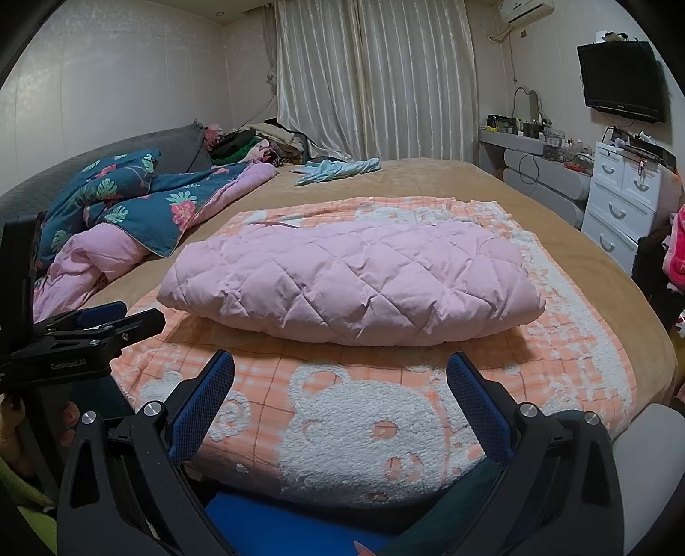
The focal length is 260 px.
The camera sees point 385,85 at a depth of 218.8 cm.
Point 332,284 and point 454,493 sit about 28.9 cm from each other.
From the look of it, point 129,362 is 33.2 cm from the camera.
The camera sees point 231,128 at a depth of 260.7 cm.
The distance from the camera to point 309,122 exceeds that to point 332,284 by 219.2 cm.
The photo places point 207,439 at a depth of 26.8 cm.
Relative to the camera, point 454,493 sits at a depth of 19.1 cm.
